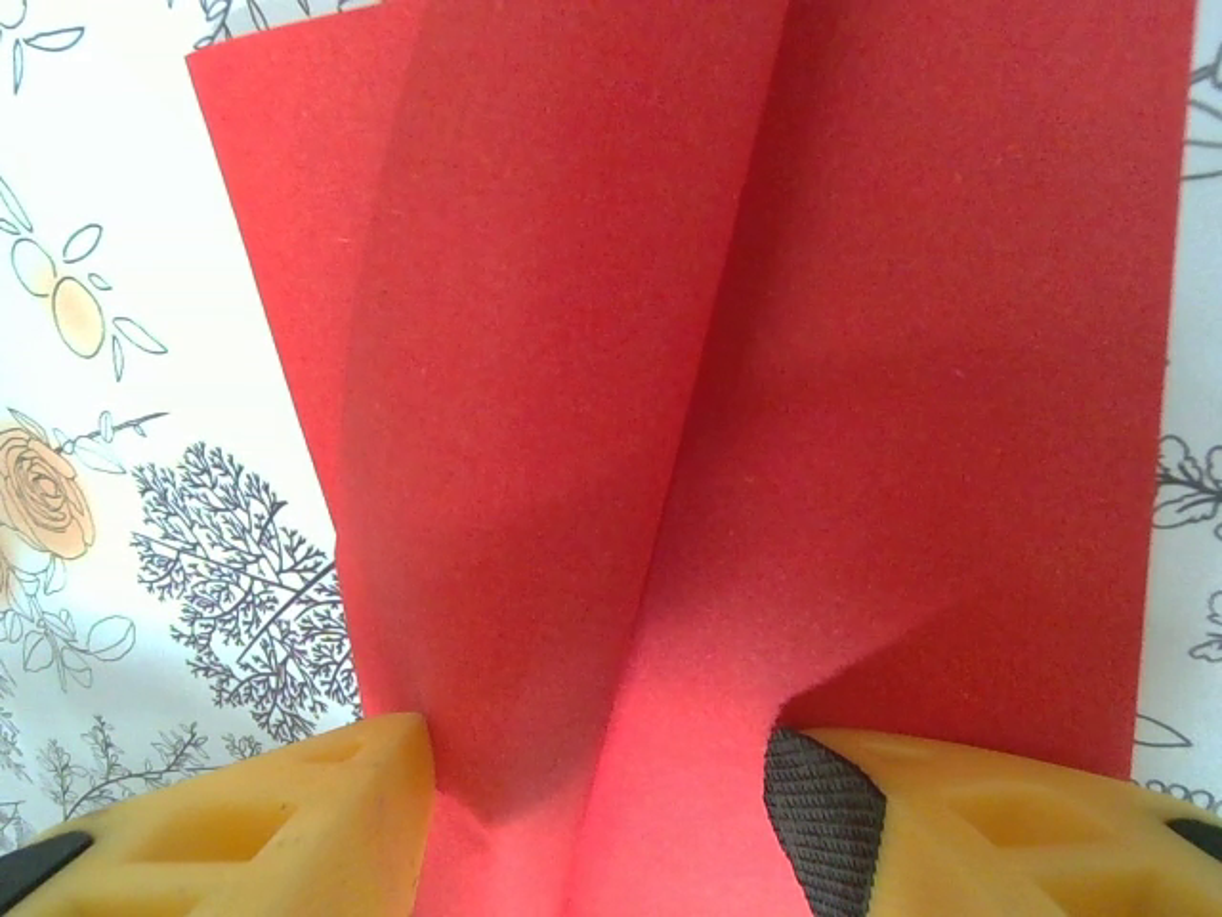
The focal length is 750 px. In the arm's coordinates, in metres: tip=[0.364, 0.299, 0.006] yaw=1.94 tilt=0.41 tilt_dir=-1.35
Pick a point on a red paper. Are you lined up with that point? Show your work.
Red paper: at (884, 526)
Going straight down, the gripper lands at: (626, 742)
Error right in the image ≈ 0.027 m
Error up in the image ≈ 0.034 m
Image right, in the arm's axes = (cos(yaw), sin(yaw)) = (cos(1.94), sin(1.94)) = (-0.361, 0.933)
Image up, in the arm's axes = (-sin(yaw), cos(yaw)) = (-0.933, -0.361)
Move = error right · image right + error up · image up = 0.027 · (-0.361, 0.933) + 0.034 · (-0.933, -0.361) = (-0.041, 0.013) m
Goal = tip + move = (0.364, 0.299) + (-0.041, 0.013) = (0.323, 0.312) m
Length of the move = √((-0.041)² + 0.013²) = 0.043 m
Lined up (within 0.02 m)? 0.043 ≥ 0.02, so no
